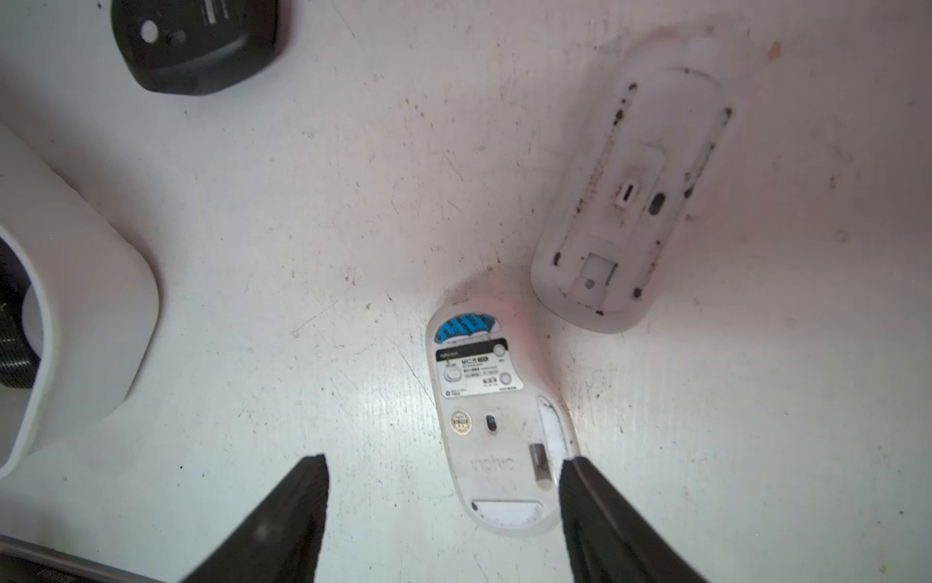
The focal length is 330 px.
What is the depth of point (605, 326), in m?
0.145
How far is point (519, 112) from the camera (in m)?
0.164
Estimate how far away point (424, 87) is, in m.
0.174
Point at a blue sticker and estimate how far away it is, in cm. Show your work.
Position in the image: (464, 324)
Endpoints: (437, 332), (494, 318)
Size in the image = sqrt((494 - 437)^2 + (332 - 318)^2) = 59 px
True size ≈ 2.9 cm
Distance = focal length * true size / size in the image = 330 * 2.9 / 59 = 16.2 cm
